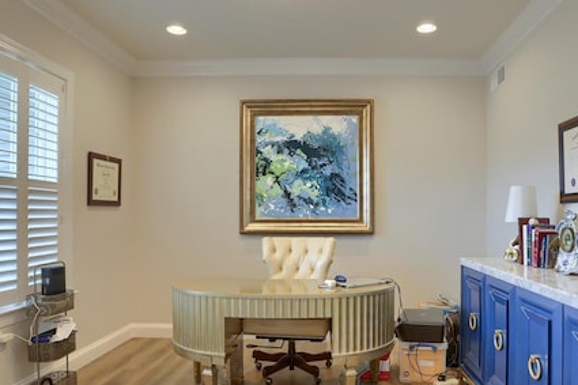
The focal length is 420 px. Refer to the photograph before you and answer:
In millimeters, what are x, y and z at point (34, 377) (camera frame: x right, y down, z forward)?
(-1747, 1294, 2994)

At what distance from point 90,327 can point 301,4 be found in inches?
123

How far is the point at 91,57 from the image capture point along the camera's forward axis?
3.84m

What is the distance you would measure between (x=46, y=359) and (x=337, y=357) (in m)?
1.92

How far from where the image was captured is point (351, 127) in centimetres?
413

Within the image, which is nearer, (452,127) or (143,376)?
(143,376)

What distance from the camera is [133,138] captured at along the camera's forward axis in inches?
176

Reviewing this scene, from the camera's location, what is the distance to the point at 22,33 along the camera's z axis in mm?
3081

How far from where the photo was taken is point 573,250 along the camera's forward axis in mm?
1970

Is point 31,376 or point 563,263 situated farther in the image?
point 31,376

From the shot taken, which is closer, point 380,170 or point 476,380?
point 476,380

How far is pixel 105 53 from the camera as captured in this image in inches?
157

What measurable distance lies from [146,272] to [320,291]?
2444 mm

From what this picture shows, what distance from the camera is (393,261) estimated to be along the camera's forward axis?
13.2 ft

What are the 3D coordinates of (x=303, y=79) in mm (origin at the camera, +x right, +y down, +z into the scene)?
(169, -1111, 4233)

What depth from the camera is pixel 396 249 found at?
13.2 feet

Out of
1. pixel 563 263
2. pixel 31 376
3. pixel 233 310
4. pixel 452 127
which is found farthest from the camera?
pixel 452 127

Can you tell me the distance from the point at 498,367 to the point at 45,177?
131 inches

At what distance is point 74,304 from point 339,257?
89.9 inches

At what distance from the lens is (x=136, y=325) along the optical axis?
428 cm

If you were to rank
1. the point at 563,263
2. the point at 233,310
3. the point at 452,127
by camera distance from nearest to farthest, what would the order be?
1. the point at 563,263
2. the point at 233,310
3. the point at 452,127

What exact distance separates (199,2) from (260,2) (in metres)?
0.44

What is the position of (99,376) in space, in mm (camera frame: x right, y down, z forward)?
(-1449, 1432, 3291)
